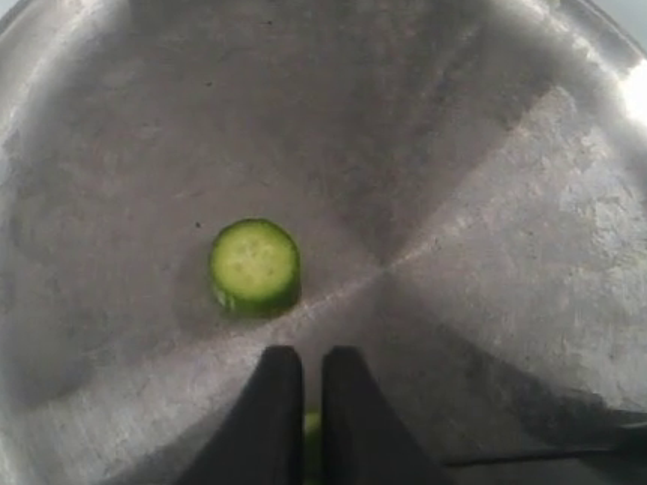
Say the depth of the steel plate at [503, 177]. [millimetres] -> 253 mm
is the camera less than 90 mm away from the spot at [87, 388]
Answer yes or no. -> no
Verify: the spot at [8, 463] has smaller depth from the camera than the spot at [620, 479]. Answer yes or no. -> yes
How far back from the lens is the cut round green slice at [255, 268] in millimetres? -> 203 mm
What's the distance from my viewpoint to the spot at [299, 210] in millimetres? -> 227 mm
What is the distance between the camera and the spot at [613, 452] in millimetres? -> 223 mm
